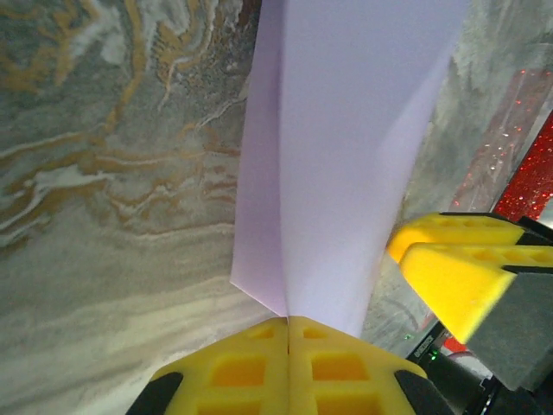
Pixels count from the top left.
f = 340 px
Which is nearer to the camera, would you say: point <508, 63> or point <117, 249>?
Point <117, 249>
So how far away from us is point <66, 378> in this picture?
2.8 in
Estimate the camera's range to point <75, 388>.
2.9 in
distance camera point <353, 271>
5.8 in
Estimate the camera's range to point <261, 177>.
3.3 in
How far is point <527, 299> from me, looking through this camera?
5.0 in
